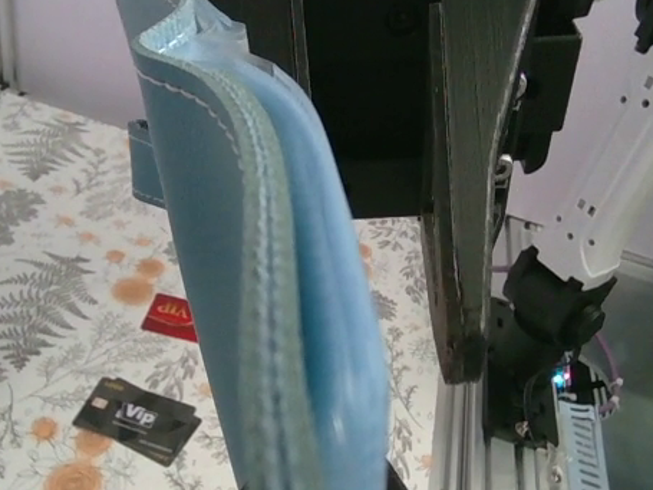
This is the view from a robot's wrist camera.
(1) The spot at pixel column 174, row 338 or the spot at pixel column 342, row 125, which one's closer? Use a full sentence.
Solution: The nearer to the camera, of the spot at pixel column 342, row 125 and the spot at pixel column 174, row 338, is the spot at pixel column 342, row 125.
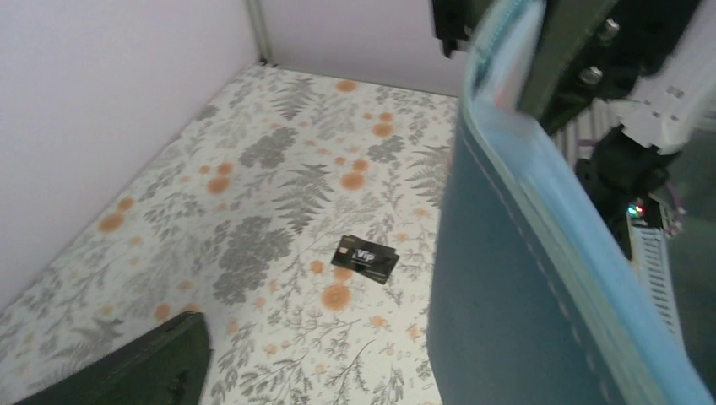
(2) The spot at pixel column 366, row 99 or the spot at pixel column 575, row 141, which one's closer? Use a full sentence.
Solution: The nearer to the camera, of the spot at pixel column 575, row 141 and the spot at pixel column 366, row 99, is the spot at pixel column 575, row 141.
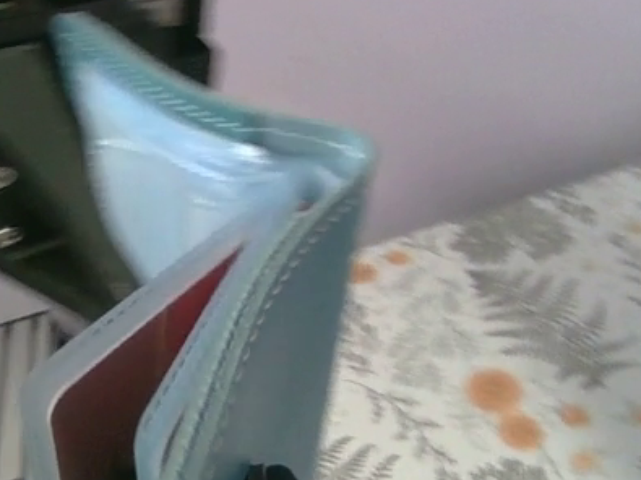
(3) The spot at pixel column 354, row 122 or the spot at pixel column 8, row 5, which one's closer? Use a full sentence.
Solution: The nearer to the camera, of the spot at pixel column 8, row 5 and the spot at pixel column 354, row 122, is the spot at pixel column 8, row 5.
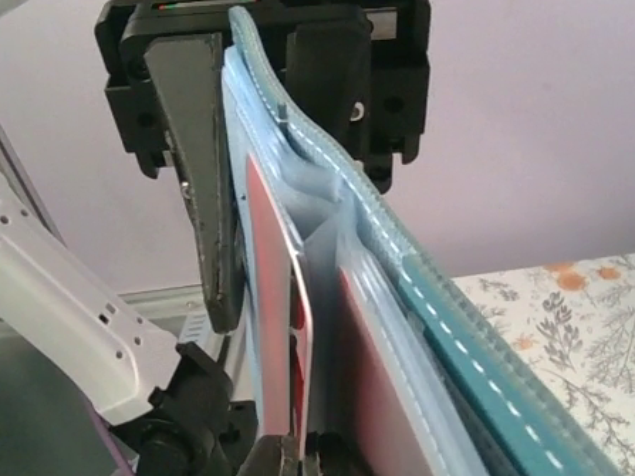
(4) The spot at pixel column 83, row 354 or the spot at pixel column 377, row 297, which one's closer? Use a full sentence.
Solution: The nearer to the camera, of the spot at pixel column 377, row 297 and the spot at pixel column 83, row 354, is the spot at pixel column 377, row 297.
